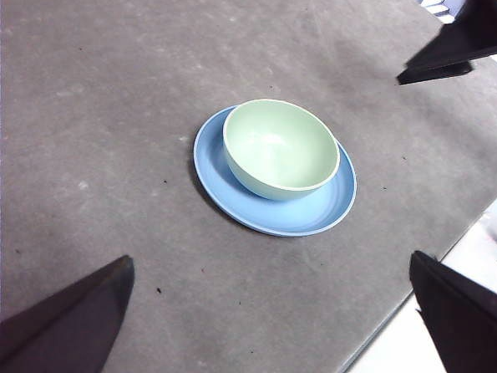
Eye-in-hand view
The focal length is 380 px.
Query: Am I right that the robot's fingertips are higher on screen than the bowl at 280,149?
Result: No
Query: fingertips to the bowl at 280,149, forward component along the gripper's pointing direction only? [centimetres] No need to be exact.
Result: 36 cm
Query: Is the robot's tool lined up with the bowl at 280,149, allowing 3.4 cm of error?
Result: No
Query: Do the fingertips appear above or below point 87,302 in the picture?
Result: Above
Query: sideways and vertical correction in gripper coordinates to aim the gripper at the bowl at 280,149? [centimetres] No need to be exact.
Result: 1 cm right, 7 cm down
